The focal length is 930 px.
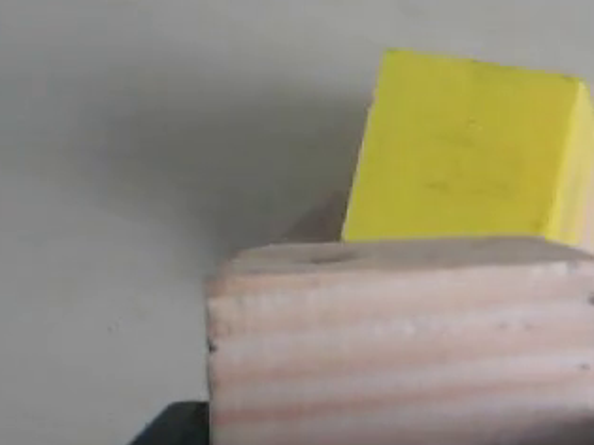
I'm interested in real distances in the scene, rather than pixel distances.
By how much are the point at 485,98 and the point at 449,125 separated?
1.3cm

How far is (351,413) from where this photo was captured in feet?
0.35

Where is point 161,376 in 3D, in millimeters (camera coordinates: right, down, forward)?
(-64, 73, 456)

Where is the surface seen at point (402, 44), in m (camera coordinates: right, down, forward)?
(0.049, -0.083, 0.430)

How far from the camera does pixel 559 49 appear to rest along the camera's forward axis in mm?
400

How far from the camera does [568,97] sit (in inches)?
9.96

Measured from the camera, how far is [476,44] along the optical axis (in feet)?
1.36

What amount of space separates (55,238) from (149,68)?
0.10 meters

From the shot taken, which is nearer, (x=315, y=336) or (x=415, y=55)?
(x=315, y=336)

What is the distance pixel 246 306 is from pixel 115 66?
40.3cm

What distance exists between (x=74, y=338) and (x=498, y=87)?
0.29m

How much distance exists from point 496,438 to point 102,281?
389 mm

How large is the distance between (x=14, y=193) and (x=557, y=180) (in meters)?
0.33

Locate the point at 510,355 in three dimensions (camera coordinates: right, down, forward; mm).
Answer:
(25, 15, 106)

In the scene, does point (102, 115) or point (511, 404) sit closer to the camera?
point (511, 404)

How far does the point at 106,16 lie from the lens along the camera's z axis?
49.8 centimetres

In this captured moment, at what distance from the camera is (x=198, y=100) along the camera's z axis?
18.47 inches

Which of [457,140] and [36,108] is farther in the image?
[36,108]

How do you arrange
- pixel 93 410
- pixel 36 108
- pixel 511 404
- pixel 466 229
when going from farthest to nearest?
1. pixel 36 108
2. pixel 93 410
3. pixel 466 229
4. pixel 511 404

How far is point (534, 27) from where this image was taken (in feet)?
1.33

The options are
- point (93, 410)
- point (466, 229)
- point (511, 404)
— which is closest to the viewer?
point (511, 404)

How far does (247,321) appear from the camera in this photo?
0.11m

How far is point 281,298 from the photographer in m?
0.11
